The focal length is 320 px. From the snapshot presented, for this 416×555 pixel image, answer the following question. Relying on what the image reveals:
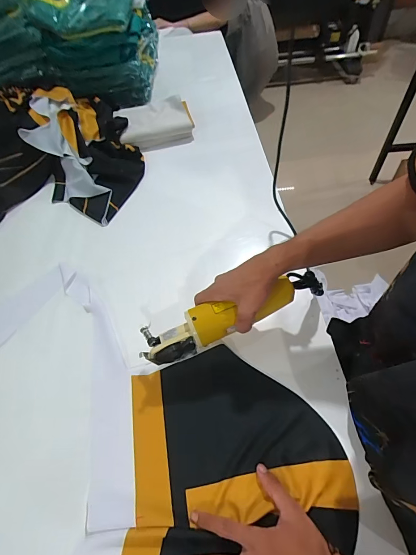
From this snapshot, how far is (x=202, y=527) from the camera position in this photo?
39.6 cm

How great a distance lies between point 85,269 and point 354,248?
501mm

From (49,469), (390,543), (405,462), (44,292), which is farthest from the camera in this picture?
(44,292)

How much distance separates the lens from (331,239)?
0.424 m

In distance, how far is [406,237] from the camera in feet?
1.388

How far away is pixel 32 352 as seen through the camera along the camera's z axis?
54.7 cm

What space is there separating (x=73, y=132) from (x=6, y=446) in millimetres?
711

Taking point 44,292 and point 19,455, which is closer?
point 19,455

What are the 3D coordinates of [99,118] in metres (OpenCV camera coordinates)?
(-0.295, -0.431, 0.876)

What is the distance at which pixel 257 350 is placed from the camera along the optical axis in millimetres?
533

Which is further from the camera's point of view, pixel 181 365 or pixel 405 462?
pixel 181 365

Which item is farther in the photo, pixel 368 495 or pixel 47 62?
pixel 47 62

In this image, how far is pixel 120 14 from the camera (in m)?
0.875

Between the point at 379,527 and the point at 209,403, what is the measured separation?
0.839ft

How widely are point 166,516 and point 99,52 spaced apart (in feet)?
3.536

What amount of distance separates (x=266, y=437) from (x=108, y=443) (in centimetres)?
23.0

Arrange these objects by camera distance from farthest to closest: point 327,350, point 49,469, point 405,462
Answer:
point 327,350 > point 49,469 > point 405,462

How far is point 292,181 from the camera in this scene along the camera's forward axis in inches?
100.56

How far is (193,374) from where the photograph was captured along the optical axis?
0.515 m

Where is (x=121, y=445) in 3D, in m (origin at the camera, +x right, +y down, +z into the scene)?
(-0.125, 0.242, 0.465)

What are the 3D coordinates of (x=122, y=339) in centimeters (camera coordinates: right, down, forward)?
(-15.0, 10.9, 56.5)

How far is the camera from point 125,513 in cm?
41.1

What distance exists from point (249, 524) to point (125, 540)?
0.153 meters
